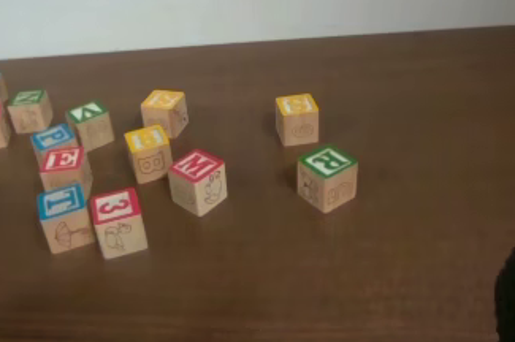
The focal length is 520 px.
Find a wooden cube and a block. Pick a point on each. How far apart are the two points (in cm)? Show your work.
Wooden cube: at (198, 186), depth: about 35.1 cm
Block: at (328, 167), depth: about 35.0 cm
Difference in the image plane: about 8.9 cm
Depth difference = 35.1 - 35.0 = 0.1 cm
Straight-line distance = sqrt(difference in the image plane^2 + depth difference^2) = sqrt(8.9^2 + 0.1^2) = 8.9 cm
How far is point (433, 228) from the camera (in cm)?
33.3
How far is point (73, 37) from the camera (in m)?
0.634
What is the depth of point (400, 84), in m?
0.504
